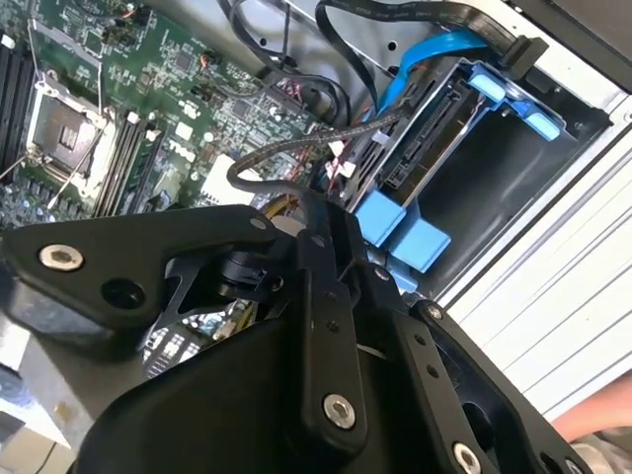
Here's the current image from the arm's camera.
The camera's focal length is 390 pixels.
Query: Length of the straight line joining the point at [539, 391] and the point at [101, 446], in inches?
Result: 19.5 in
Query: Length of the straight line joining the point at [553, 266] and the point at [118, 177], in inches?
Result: 16.7 in
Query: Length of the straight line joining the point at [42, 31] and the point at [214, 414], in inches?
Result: 14.5 in
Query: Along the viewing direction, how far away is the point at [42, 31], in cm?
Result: 30.6 cm
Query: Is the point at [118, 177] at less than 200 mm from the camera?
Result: no
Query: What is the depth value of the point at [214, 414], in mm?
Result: 63 mm
